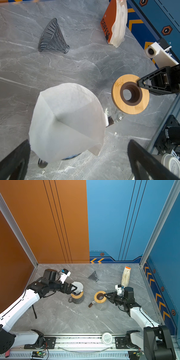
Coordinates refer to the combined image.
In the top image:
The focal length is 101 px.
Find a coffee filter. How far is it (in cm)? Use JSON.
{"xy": [66, 118], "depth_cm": 20.5}
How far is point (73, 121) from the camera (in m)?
0.194
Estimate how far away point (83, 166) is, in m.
0.292
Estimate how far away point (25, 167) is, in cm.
8.4
